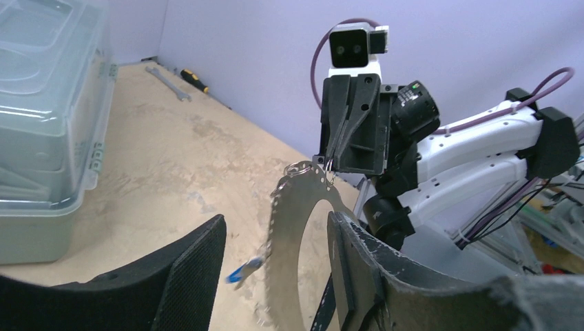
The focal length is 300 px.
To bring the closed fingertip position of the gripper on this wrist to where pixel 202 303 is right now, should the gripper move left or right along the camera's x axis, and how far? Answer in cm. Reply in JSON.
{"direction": "left", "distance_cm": 2.6}

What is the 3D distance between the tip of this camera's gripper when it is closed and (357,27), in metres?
0.239

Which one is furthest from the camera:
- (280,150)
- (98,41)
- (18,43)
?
(280,150)

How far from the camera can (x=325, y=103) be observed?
31.3 cm

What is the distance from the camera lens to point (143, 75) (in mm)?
779

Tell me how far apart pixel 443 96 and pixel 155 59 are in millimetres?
837

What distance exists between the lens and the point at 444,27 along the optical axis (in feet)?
2.028

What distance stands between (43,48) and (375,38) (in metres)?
0.355

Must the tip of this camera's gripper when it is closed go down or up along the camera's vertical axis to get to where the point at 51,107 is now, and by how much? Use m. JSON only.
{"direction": "up", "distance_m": 0.077}

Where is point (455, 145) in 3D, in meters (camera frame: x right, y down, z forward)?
(0.219, -0.031, 0.405)

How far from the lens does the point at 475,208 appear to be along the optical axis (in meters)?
0.752

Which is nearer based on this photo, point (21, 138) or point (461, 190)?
point (21, 138)

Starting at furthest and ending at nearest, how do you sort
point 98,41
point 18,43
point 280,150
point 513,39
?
point 280,150
point 513,39
point 98,41
point 18,43

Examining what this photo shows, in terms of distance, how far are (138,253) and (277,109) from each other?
1.784 ft

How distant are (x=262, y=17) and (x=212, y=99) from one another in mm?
257

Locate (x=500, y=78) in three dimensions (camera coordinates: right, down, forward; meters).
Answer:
(0.430, -0.188, 0.617)

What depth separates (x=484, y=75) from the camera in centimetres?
62.5

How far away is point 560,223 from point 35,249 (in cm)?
156.0

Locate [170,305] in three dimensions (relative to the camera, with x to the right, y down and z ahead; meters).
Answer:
(-0.034, 0.036, 0.078)

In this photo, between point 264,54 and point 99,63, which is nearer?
point 99,63

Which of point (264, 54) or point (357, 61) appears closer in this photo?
point (357, 61)

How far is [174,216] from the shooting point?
479mm

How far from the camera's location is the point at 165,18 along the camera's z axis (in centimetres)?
86.1

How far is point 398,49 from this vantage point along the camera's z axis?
668mm

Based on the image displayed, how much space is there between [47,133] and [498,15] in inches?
29.35

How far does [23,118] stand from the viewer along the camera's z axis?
0.238 meters

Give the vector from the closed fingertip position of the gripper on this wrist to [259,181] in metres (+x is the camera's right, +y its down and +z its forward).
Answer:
(-0.072, 0.005, 0.495)
